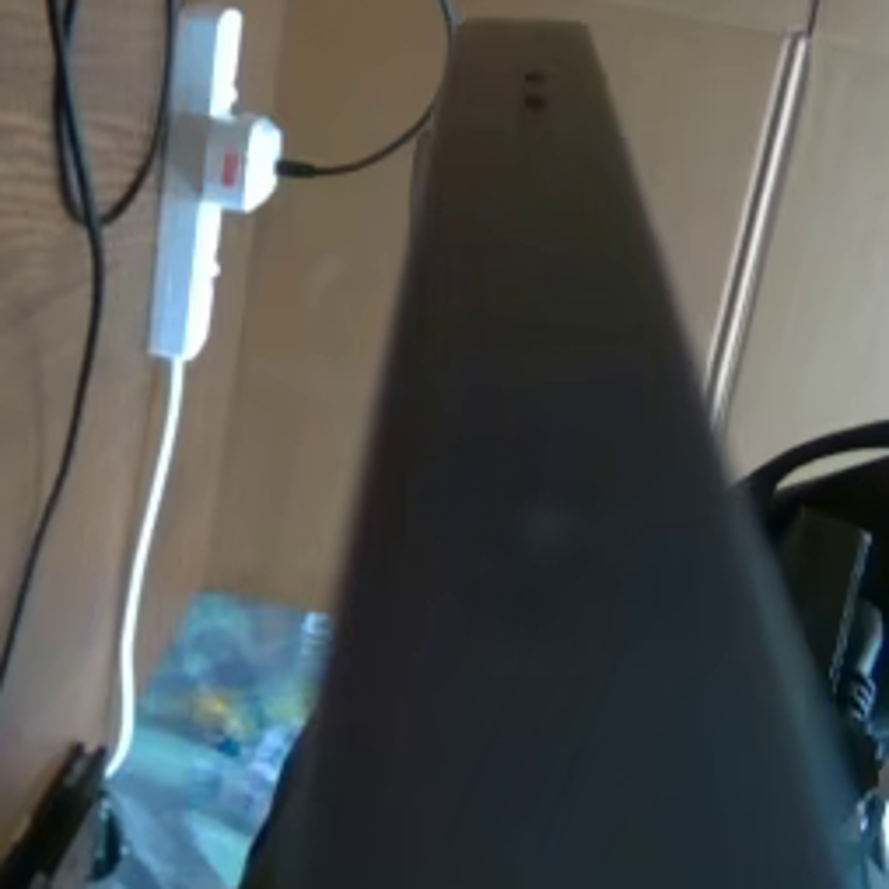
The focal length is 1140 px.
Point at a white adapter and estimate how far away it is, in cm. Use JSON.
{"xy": [222, 145], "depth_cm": 62.9}
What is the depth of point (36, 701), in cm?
57.0
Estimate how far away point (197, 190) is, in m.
0.642
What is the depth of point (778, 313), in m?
1.025
